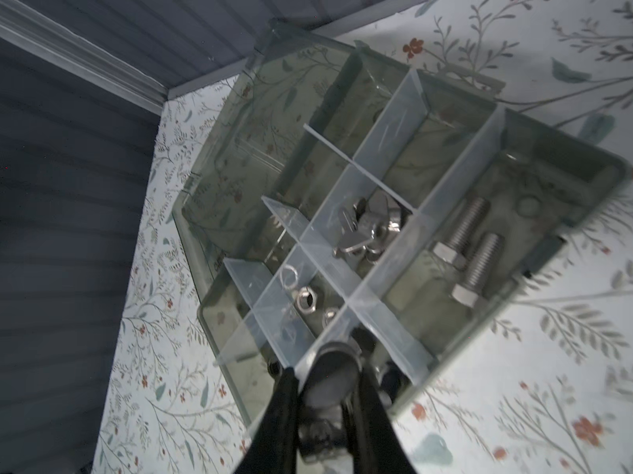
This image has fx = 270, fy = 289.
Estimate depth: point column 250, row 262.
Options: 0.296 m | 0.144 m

0.296 m

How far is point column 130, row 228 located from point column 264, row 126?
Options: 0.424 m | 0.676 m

0.424 m

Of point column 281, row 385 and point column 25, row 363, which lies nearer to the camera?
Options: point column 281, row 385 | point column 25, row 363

point column 281, row 385

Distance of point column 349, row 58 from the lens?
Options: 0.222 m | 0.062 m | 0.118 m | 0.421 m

0.222 m

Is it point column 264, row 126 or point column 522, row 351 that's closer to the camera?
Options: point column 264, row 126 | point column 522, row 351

point column 522, row 351

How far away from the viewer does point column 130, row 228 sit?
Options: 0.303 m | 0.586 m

0.586 m

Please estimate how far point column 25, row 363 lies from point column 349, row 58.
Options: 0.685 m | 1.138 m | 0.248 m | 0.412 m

0.685 m

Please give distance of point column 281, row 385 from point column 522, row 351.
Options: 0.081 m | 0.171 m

0.171 m

